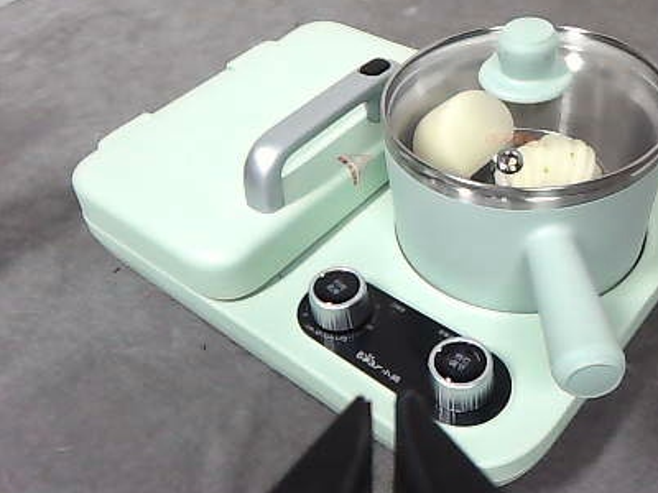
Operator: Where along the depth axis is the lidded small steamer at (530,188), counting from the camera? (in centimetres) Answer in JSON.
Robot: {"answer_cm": 34.6}
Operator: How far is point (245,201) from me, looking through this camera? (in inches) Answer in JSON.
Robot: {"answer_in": 17.7}
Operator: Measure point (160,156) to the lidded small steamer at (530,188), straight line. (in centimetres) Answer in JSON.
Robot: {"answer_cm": 25.4}
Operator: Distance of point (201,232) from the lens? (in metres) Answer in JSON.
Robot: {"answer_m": 0.442}
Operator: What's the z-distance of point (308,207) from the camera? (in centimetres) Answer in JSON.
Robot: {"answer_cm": 44.9}
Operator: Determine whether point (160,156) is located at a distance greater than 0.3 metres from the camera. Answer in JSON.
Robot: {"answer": true}
